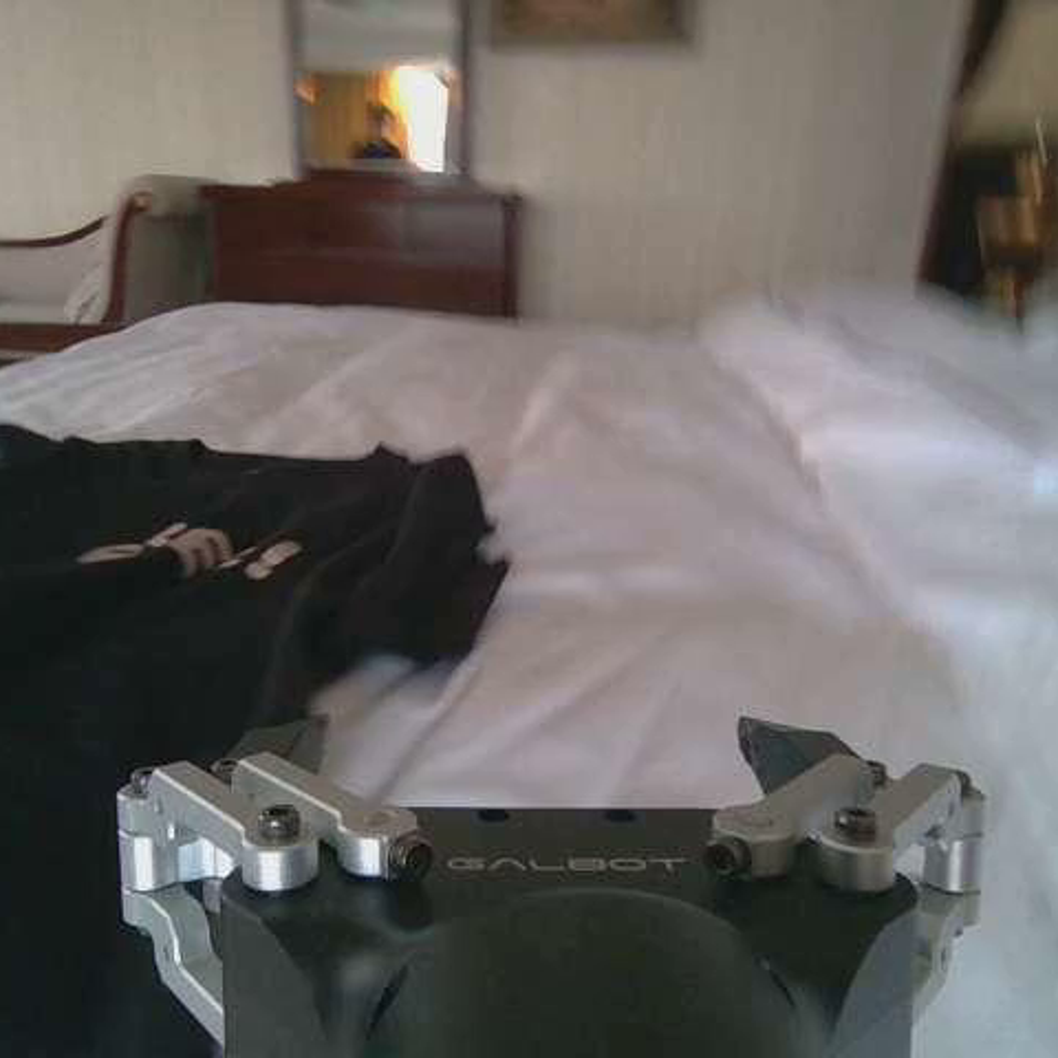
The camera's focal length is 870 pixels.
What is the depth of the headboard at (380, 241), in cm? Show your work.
True size ≈ 110.1 cm
Edges: (212, 232), (516, 250)
Size in pixels = √((516 - 212)² + (250 - 232)²) = 305 px
Distance = focal length × true size / size in pixels = 870 × 110.1 / 305 = 314.1 cm
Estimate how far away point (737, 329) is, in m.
1.368
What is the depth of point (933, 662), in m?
0.471
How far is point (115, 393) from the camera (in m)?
1.002
